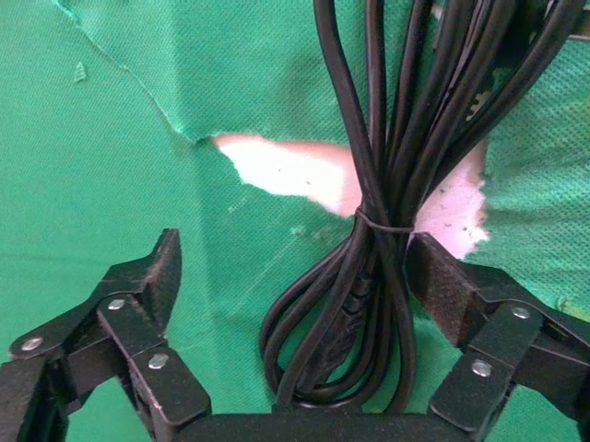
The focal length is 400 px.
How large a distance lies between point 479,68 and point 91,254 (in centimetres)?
18.7

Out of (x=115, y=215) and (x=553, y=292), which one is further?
(x=115, y=215)

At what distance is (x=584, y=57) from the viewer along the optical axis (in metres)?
0.125

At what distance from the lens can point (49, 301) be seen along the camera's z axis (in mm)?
218

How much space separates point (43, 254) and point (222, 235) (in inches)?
4.31

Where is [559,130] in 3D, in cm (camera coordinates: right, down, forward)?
(8.3, -2.9, 13.2)

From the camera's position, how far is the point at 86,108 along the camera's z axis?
172mm

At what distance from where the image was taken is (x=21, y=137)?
0.187 m

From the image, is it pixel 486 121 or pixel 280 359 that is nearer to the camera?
pixel 486 121

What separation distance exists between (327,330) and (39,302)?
0.569ft

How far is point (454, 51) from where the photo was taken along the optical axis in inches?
4.68

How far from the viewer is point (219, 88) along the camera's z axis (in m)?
0.154

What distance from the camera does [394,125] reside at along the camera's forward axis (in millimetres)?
139

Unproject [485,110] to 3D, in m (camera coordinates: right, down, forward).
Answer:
(0.058, -0.034, 0.126)

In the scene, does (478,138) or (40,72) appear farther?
(40,72)

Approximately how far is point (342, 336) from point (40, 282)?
0.171 meters

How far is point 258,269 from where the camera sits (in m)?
0.176
